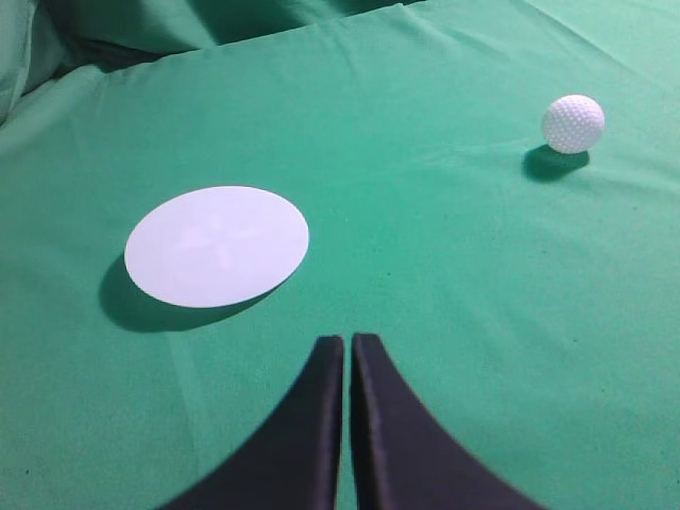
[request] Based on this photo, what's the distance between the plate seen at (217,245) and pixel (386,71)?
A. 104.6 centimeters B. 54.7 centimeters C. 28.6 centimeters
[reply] C.
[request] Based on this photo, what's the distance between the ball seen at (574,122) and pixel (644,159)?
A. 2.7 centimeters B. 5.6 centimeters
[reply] B.
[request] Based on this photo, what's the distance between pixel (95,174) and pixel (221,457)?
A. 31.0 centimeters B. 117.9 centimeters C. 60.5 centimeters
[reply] A.
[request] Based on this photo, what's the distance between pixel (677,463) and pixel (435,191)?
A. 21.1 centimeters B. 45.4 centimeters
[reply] A.
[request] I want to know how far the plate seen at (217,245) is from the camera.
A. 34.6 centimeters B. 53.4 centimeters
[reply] A.
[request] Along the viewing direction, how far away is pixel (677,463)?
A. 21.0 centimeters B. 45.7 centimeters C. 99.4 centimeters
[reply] A.
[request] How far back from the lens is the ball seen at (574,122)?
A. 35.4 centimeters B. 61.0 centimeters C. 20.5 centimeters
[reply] A.
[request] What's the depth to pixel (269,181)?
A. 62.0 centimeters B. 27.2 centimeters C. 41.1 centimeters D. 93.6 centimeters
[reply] C.
